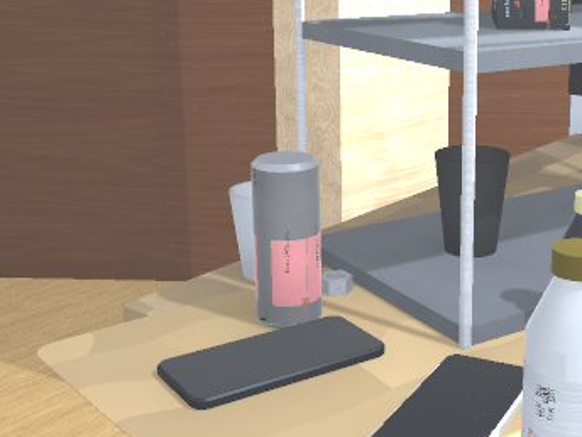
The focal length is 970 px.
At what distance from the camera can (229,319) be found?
2.657 feet

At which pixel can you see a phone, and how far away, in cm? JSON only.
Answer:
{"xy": [268, 361], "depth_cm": 71.2}

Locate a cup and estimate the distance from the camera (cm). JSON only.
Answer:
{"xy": [484, 197], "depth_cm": 85.8}

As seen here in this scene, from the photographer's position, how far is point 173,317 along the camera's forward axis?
2.684 ft

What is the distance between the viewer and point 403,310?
2.654 ft

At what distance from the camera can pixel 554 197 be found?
3.478 ft

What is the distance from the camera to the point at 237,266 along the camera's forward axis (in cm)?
93.1

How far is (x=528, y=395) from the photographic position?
50.4 cm

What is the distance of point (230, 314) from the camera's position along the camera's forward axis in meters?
0.820

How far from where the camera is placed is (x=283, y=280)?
2.526ft
